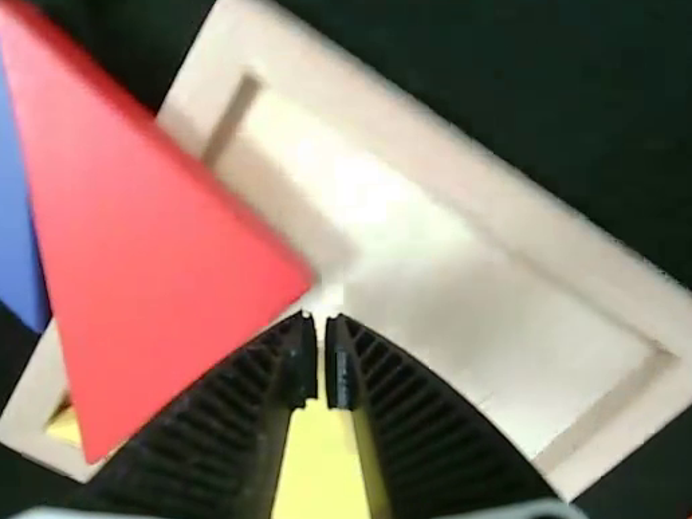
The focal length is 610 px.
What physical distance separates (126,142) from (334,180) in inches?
1.54

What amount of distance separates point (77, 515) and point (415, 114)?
8.2 centimetres

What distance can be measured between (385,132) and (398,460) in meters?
0.057

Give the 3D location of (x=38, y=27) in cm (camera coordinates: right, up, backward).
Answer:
(-5.2, 3.9, -10.4)

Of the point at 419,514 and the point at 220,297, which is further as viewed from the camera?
the point at 220,297

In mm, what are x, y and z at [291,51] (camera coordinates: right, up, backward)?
(-9, 36, -106)

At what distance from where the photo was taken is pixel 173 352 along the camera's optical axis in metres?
0.132

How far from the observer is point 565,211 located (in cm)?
11.9

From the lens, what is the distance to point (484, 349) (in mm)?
138

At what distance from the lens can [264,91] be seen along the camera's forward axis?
0.374ft

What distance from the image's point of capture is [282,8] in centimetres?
10.8

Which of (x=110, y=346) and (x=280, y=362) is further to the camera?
(x=110, y=346)

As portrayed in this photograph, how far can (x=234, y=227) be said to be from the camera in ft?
0.382

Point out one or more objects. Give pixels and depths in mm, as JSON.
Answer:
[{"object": "red triangle", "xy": [137, 248], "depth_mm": 120}, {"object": "yellow triangle", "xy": [318, 476], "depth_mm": 159}, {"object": "tray", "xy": [472, 185], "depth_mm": 116}]

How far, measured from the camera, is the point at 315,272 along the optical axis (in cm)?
13.2

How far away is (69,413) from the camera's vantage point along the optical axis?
0.487 feet

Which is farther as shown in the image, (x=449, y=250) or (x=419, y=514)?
(x=449, y=250)

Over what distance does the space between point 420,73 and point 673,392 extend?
0.090 m
